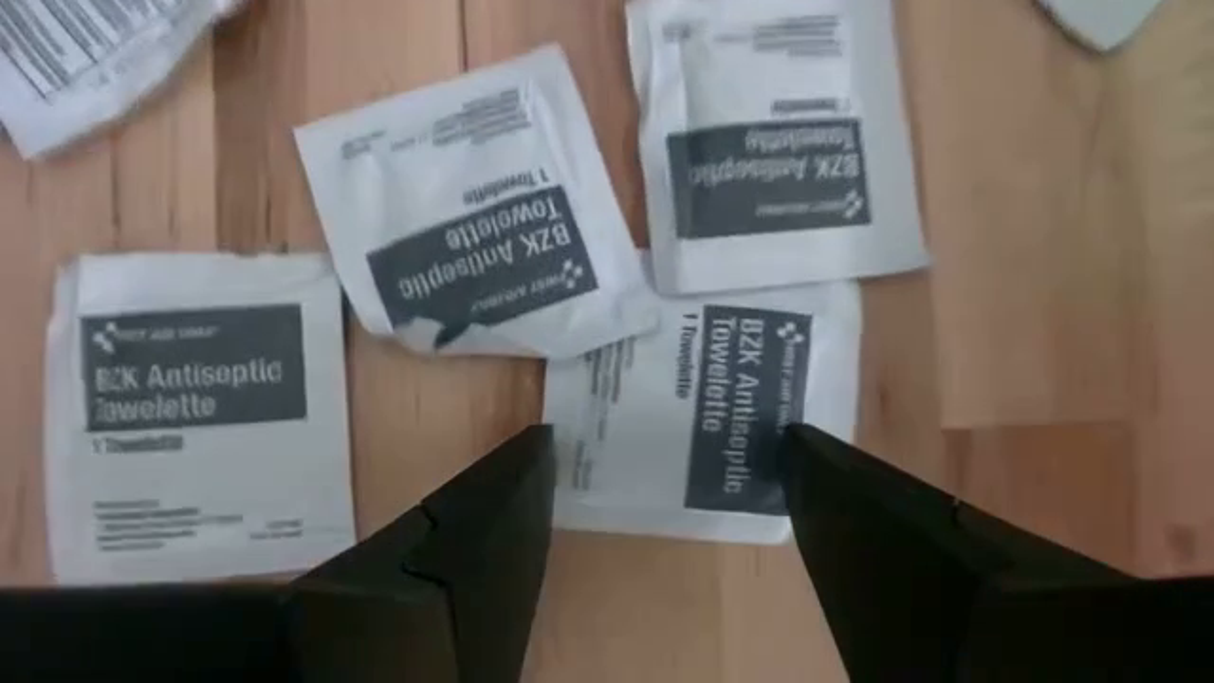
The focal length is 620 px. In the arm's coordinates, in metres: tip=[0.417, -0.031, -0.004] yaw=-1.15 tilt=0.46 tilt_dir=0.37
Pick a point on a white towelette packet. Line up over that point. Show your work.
White towelette packet: pixel (706, 422)
Going straight down, the gripper lands at: (675, 446)
Gap right in the picture ~ 0.005 m
Gap up in the picture ~ 0.004 m
Picture right, in the arm's axes = (cos(yaw), sin(yaw)) = (cos(-1.15), sin(-1.15)) = (0.408, -0.913)
Picture up, in the arm's axes = (-sin(yaw), cos(yaw)) = (0.913, 0.408)
Move = gap right * picture right + gap up * picture up = 0.005 * (0.408, -0.913) + 0.004 * (0.913, 0.408) = (0.006, -0.003) m
Target = tip + move = (0.417, -0.031) + (0.006, -0.003) = (0.423, -0.034) m
Length of the move = sqrt(0.006**2 + (-0.003)**2) = 0.007 m
Lined up to begin with (within 0.02 m)? 0.007 < 0.02, so yes
